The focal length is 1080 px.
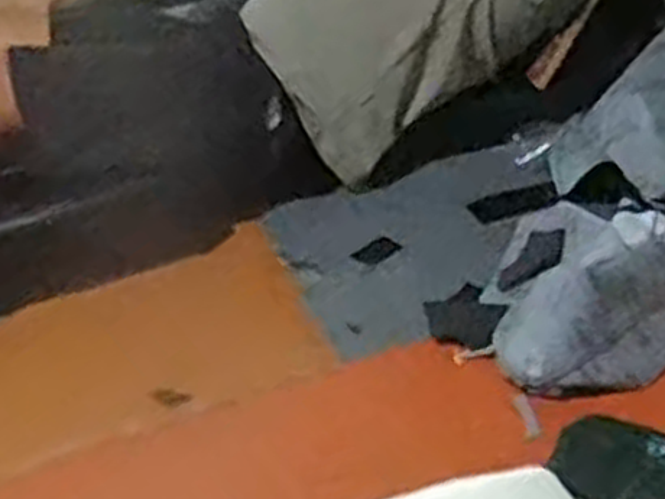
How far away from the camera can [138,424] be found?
4.593ft

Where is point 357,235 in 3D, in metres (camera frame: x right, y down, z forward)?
(0.043, -0.020, 1.650)

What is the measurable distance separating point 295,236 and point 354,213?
99 mm

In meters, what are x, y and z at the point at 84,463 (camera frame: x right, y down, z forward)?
(-0.297, 0.265, 1.373)

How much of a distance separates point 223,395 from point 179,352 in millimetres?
81

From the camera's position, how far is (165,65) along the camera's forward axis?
1.65 meters

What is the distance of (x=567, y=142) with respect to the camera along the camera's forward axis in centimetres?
167.8

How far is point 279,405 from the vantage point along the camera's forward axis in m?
1.39

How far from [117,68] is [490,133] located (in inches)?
22.11

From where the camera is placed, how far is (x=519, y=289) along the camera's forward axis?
1409 millimetres

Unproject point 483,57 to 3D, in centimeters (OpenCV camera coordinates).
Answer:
(23.9, -29.6, 170.1)

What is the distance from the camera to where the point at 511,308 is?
1385mm

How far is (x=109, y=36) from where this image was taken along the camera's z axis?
1.67m

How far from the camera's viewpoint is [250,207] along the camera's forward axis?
168.9cm

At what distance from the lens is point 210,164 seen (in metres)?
1.68

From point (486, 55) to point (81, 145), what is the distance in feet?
2.02
